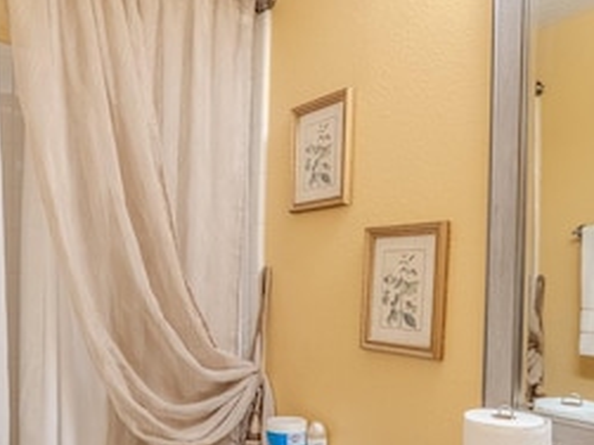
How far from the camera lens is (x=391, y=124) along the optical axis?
4.63ft

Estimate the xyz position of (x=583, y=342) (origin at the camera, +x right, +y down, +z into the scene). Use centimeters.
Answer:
(48, 21, 101)

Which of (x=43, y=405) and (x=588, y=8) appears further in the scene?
(x=43, y=405)

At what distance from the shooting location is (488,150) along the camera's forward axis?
119cm

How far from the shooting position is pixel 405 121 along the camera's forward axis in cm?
138

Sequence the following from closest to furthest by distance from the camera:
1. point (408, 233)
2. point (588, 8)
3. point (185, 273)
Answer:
1. point (588, 8)
2. point (408, 233)
3. point (185, 273)

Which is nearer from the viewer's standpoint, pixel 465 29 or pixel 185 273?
pixel 465 29

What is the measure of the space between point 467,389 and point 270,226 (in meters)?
0.80

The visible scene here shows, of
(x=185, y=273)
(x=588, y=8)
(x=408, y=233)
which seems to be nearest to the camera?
(x=588, y=8)

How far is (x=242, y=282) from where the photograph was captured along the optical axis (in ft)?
5.85

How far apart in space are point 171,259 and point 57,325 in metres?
0.32

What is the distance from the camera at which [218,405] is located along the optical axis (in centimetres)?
159

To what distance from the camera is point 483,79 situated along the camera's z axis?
1221mm

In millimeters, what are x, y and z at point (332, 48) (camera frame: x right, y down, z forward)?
(91, -433, 1616)

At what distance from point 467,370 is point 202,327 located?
71cm

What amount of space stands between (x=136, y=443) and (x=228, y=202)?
2.28 ft

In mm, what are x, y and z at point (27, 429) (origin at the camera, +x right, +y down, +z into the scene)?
(-660, 512, 1447)

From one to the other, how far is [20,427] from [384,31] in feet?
4.25

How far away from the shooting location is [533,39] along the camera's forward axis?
3.77 ft

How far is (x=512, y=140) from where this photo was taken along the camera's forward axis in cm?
114

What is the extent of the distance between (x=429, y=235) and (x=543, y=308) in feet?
0.96

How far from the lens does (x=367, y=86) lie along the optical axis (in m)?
1.49

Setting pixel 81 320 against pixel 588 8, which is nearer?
pixel 588 8
